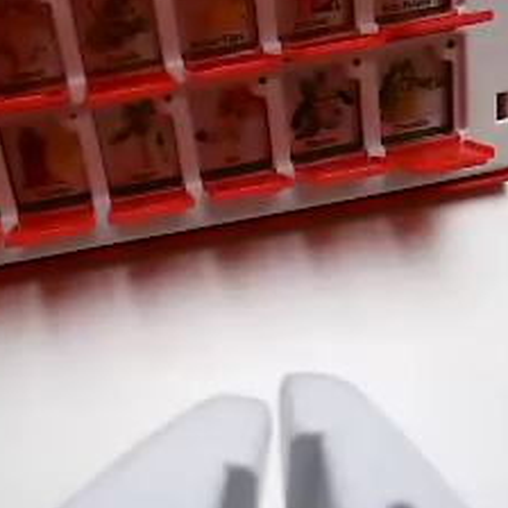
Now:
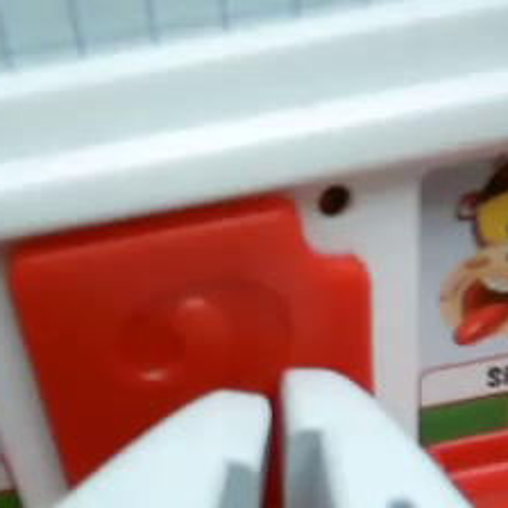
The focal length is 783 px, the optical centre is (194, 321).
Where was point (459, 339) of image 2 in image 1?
out of view
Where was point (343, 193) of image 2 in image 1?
out of view
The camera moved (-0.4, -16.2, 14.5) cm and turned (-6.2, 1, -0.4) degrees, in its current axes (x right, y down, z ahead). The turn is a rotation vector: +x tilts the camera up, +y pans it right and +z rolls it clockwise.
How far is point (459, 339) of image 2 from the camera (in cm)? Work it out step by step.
Match in image 1: out of view, so can't triangulate
Estimated depth ≈ 7.5 cm
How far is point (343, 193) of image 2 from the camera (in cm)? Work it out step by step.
Match in image 1: out of view, so can't triangulate
Estimated depth ≈ 6.1 cm
